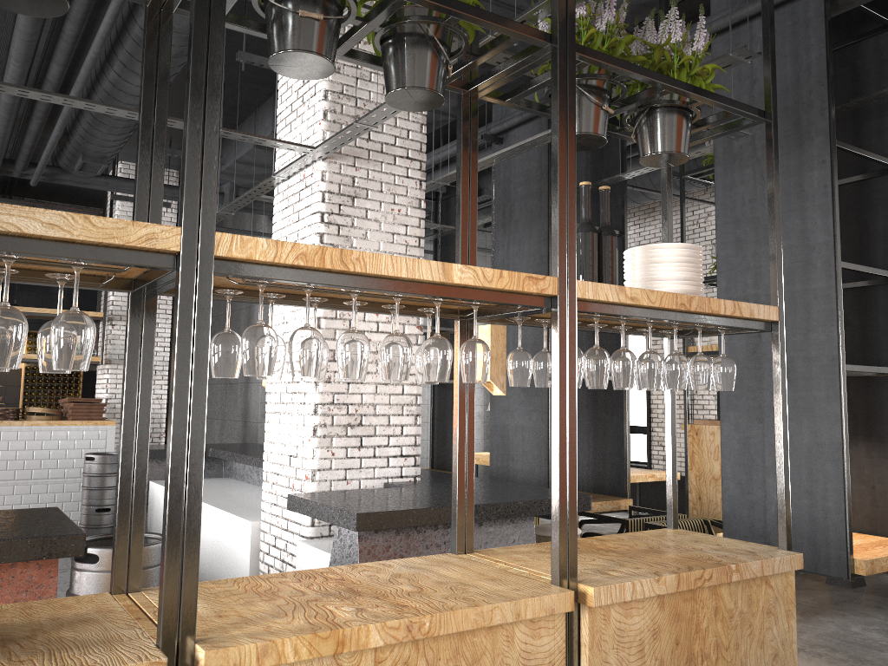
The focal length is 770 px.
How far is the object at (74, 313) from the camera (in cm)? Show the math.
Endpoints: (72, 266), (55, 365)
True size ~ 24.4 cm
Size in the image = sqrt((72 - 55)**2 + (365 - 266)**2) = 100 px
Distance from the camera = focal length * true size / size in the image = 770 * 24.4 / 100 = 187.9 cm
